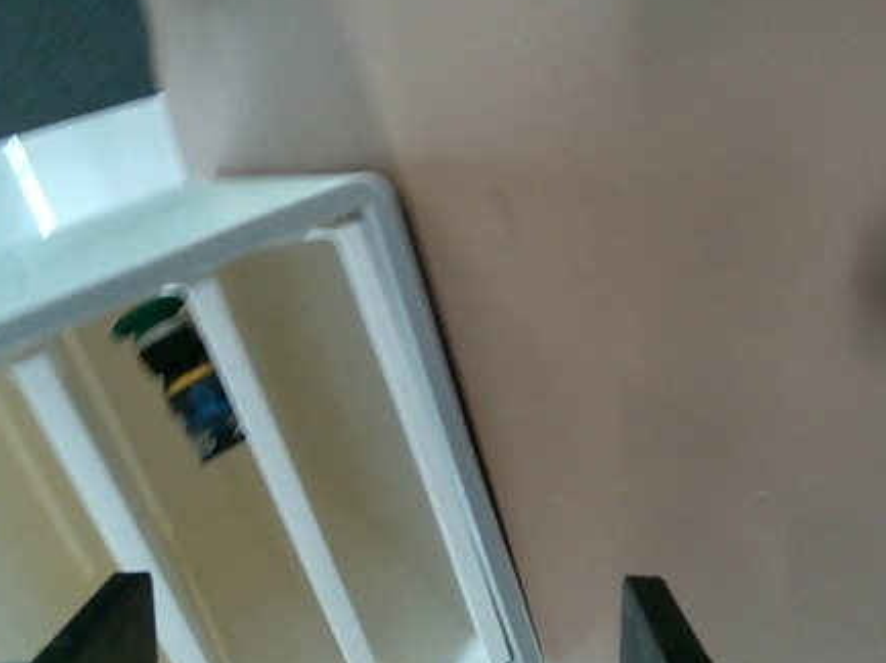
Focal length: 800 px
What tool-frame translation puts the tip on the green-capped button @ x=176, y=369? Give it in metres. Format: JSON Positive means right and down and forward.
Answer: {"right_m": -0.108, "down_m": -0.023, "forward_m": 0.196}
